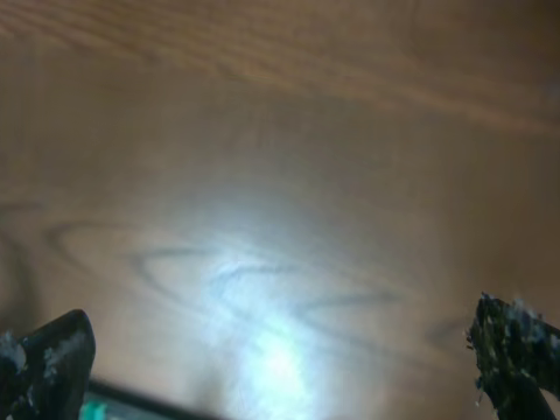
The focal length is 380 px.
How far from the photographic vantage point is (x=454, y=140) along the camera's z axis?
0.364 m

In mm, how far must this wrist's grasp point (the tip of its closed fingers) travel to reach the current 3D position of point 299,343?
338

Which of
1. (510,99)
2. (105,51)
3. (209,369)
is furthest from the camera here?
(209,369)

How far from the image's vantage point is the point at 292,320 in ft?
1.350

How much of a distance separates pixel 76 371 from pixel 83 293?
409 mm

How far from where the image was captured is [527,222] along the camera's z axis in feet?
1.192

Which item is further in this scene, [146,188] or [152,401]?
[152,401]

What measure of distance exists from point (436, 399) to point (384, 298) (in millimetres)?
122

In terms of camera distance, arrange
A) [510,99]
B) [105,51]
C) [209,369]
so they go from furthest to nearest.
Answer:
[209,369] → [105,51] → [510,99]

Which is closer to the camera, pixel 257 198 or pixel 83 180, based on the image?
pixel 257 198

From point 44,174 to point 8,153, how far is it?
0.053 meters

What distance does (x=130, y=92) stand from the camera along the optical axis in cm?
40.5

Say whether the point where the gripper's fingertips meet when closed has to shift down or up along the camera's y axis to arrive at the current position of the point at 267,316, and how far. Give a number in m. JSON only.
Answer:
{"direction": "down", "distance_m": 0.082}

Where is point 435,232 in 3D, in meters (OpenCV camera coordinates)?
(0.154, 0.023, 0.377)

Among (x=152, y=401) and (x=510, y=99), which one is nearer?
(x=510, y=99)

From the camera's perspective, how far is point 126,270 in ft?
1.421

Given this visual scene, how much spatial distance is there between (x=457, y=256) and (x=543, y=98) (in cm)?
16.4

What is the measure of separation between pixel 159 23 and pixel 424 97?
279 millimetres

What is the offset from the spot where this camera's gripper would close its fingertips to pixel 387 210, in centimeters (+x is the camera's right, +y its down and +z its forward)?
(11.0, -3.4, 28.7)

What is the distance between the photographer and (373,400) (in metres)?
0.410

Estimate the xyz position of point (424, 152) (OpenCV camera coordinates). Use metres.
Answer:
(0.140, -0.056, 0.369)

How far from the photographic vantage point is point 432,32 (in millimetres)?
354

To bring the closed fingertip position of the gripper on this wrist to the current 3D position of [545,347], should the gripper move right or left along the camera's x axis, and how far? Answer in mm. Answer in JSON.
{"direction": "right", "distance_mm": 55}

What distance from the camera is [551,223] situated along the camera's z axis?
36.0cm

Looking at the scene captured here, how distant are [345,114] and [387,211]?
0.105 m

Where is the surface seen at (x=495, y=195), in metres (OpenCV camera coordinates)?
(0.206, -0.014, 0.365)

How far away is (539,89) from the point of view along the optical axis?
347 millimetres
